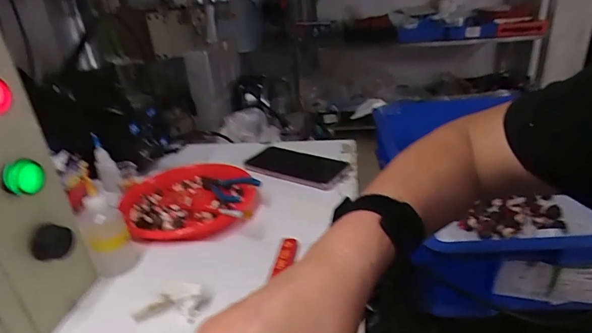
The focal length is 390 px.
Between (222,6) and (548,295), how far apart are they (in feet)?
2.684

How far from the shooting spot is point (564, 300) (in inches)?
20.36

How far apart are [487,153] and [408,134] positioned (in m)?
0.713

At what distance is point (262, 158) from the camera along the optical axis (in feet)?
2.137

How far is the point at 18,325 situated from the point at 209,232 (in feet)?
0.660

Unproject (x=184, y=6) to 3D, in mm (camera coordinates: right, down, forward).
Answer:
(-231, -332, 801)

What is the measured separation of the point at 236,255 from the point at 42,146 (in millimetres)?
219

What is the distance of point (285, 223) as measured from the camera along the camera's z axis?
19.23 inches

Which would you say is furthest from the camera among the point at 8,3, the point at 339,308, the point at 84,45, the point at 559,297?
the point at 84,45

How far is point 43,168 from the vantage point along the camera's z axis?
1.060 ft

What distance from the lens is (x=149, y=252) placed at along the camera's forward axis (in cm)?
43.2

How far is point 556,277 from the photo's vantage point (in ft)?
1.647

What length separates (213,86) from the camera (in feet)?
2.750

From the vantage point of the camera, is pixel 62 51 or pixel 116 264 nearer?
pixel 116 264

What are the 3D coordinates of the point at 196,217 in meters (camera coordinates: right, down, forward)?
(-0.130, 0.067, 0.509)

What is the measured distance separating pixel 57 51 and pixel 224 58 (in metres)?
0.385

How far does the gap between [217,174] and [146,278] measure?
231mm

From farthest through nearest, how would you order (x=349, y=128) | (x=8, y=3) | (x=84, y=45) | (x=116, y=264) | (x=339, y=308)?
(x=349, y=128) → (x=84, y=45) → (x=8, y=3) → (x=116, y=264) → (x=339, y=308)

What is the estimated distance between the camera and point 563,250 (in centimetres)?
46.6

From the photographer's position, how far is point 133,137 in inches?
24.93

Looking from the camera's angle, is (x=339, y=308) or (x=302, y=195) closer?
(x=339, y=308)

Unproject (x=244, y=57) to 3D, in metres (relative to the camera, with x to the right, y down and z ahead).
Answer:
(-0.358, -0.763, 2.704)

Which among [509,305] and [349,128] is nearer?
[509,305]
